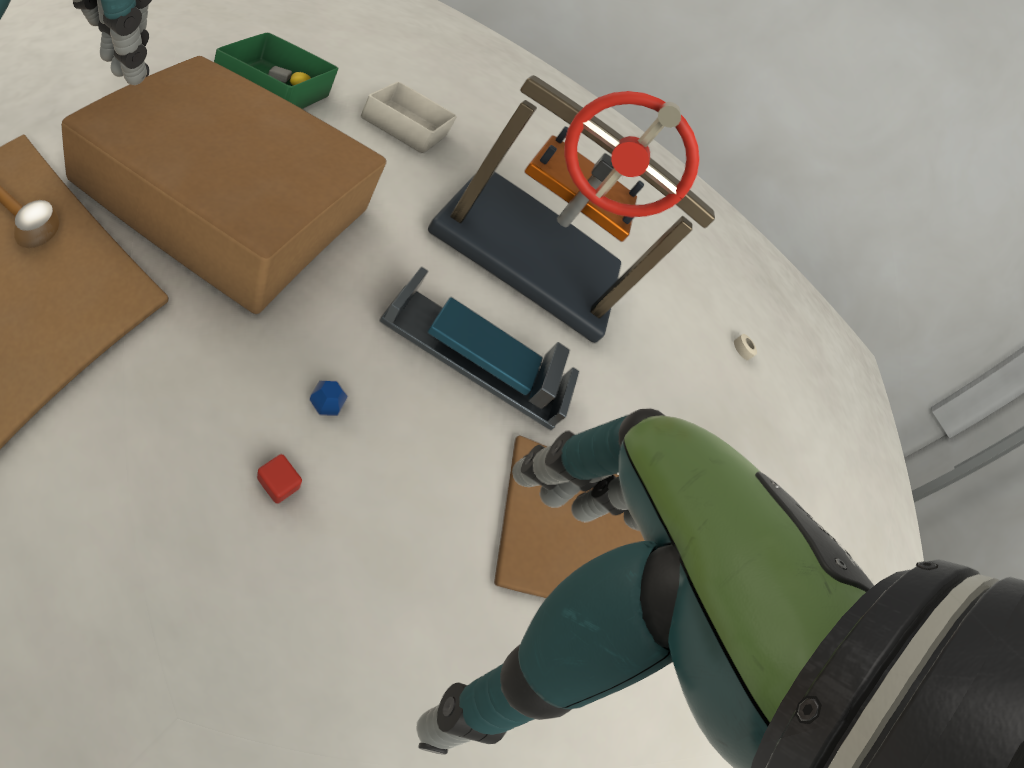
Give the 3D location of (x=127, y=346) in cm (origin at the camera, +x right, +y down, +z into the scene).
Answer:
(-27.6, -2.7, 28.0)

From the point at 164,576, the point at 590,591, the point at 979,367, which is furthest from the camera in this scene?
the point at 979,367

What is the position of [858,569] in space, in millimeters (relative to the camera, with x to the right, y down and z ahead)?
(68, 36, 76)

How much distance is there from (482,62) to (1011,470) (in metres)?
2.33

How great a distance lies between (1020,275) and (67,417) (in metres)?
2.31

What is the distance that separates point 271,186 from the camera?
328 millimetres

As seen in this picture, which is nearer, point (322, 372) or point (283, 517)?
point (283, 517)

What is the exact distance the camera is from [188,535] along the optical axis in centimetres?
25.0

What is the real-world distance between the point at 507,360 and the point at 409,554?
181 millimetres

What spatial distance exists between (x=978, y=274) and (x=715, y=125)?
1.11m

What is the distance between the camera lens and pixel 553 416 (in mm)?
421

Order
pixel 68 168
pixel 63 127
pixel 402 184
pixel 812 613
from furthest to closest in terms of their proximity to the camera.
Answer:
1. pixel 402 184
2. pixel 68 168
3. pixel 63 127
4. pixel 812 613

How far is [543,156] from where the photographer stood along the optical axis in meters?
0.44

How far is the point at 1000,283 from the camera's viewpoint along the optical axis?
3.704 feet

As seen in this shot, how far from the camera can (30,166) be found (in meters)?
0.27

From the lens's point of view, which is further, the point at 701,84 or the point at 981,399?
the point at 981,399

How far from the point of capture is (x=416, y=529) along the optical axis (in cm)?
33.4

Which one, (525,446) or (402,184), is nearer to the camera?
(525,446)

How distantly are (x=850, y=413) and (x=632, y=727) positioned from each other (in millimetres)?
883

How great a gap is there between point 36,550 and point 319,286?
0.30 metres

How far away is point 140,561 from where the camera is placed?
226 millimetres

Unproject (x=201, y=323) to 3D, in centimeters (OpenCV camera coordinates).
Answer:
(-23.4, -4.6, 32.1)

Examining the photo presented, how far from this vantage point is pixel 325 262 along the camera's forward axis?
0.41 metres
